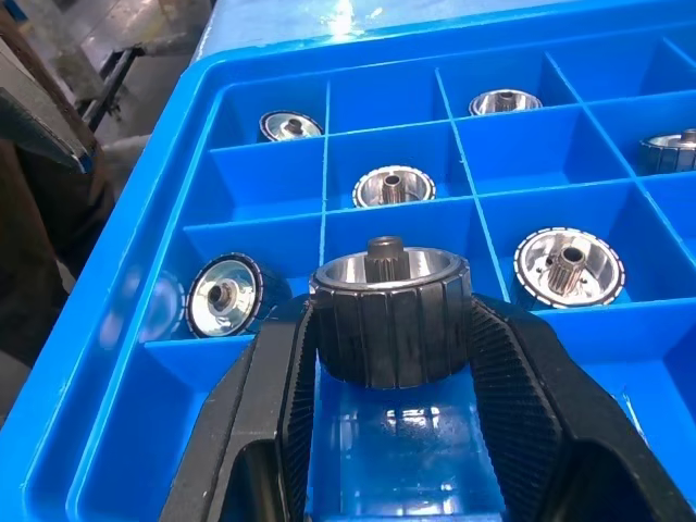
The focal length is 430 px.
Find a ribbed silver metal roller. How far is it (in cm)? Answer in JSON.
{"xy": [393, 303], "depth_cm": 8.7}
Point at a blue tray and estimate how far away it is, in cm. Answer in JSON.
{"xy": [95, 434], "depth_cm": 9.5}
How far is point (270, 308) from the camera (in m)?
0.136
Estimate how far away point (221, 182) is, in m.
0.179
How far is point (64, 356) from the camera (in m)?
0.099
